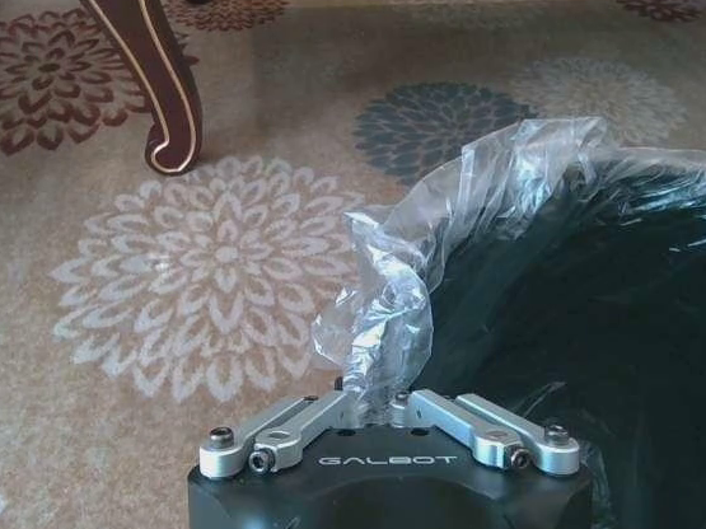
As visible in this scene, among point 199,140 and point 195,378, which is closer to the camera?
point 195,378

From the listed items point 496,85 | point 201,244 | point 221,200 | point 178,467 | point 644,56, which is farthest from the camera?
point 644,56

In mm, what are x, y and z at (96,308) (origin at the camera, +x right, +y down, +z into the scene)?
(-325, 55, 626)

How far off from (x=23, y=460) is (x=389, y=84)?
34.30 inches

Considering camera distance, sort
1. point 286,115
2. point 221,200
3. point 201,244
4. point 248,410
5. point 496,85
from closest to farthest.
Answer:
point 248,410 → point 201,244 → point 221,200 → point 286,115 → point 496,85

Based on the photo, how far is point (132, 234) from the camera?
0.714 m

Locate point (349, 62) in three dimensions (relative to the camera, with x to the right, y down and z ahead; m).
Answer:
(-0.008, -0.432, 1.076)

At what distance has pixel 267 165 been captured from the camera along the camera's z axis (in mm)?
829

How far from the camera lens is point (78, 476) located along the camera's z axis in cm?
48.9

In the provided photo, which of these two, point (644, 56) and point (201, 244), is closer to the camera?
point (201, 244)

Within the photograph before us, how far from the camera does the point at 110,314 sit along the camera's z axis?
2.032 feet

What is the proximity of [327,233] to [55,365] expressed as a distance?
1.256 ft

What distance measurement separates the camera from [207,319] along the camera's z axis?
0.621 meters

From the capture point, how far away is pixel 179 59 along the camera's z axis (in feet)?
2.281

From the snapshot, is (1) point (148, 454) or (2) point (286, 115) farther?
(2) point (286, 115)

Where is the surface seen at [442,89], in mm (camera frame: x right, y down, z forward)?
(179, -352, 1015)

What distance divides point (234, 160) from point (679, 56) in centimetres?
103.5

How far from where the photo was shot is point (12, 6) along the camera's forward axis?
1202mm

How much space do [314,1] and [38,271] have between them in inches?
38.66

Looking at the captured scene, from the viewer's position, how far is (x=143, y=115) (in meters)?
0.915

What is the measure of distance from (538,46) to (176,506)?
117.0cm

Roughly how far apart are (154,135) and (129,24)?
6.89 inches

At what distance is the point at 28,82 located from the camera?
981mm
